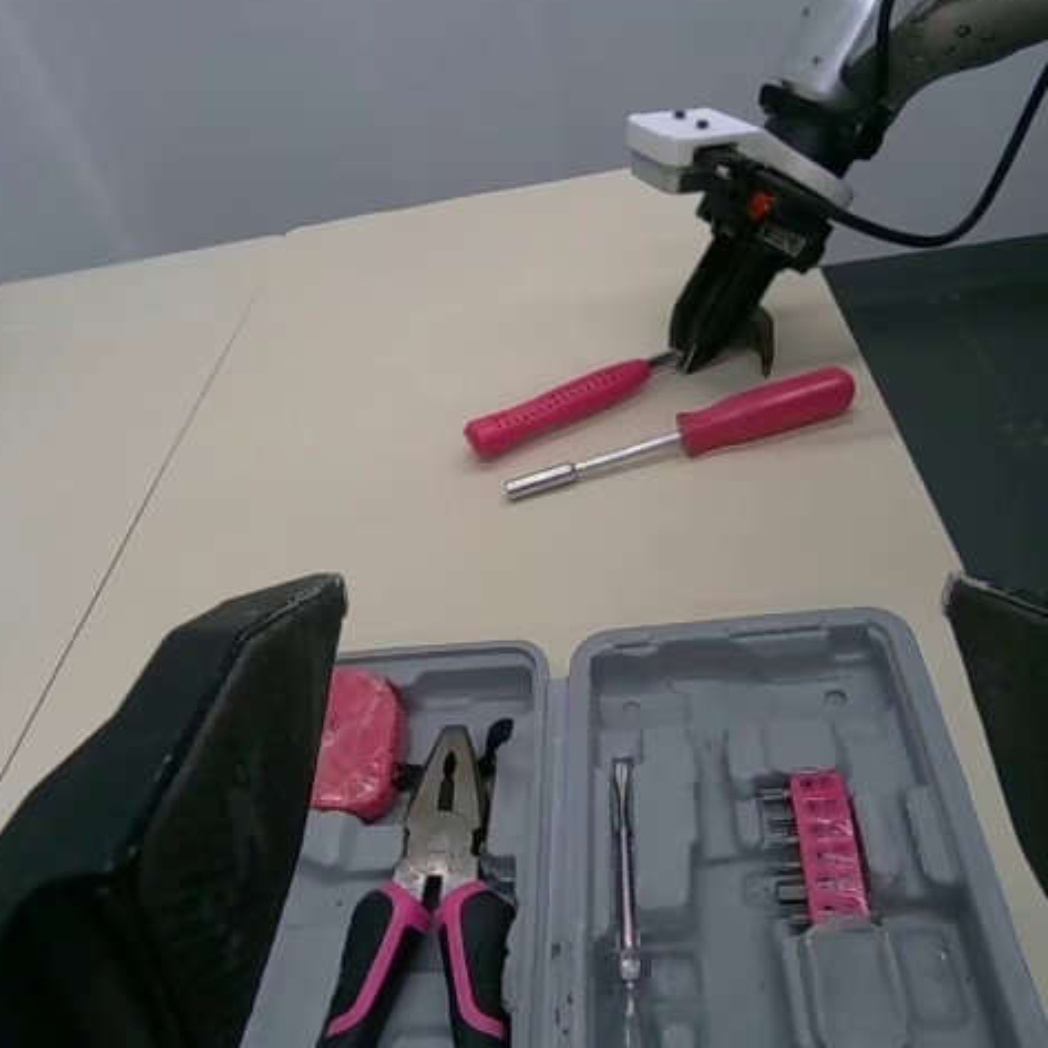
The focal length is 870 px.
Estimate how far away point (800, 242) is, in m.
0.417
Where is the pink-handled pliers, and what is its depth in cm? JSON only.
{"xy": [444, 827], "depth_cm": 28.3}
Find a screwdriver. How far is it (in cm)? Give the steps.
Pixel: (778, 406)
Edges: (505, 489), (853, 385)
Span in pixels = √((853 - 505)² + (489 - 385)²) = 363 px
Physical span ≈ 17.3 cm
Depth = focal length · physical span / span in pixels = 870 · 17.3 / 363 = 41.5 cm
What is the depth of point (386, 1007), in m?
0.249
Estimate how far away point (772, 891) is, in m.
0.254
